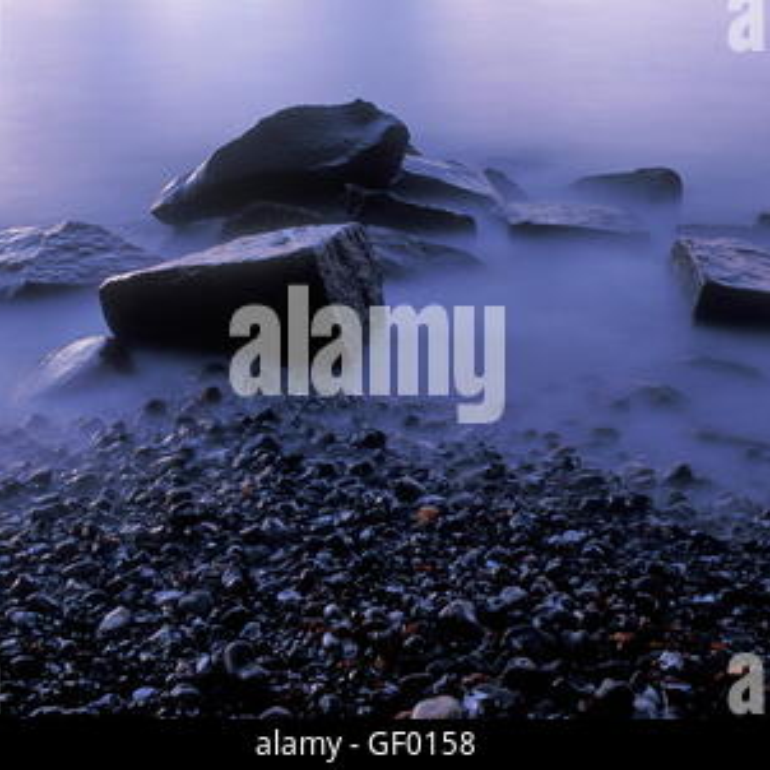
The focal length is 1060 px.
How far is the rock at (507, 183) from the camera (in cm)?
800.0
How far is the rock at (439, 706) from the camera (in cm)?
257.8
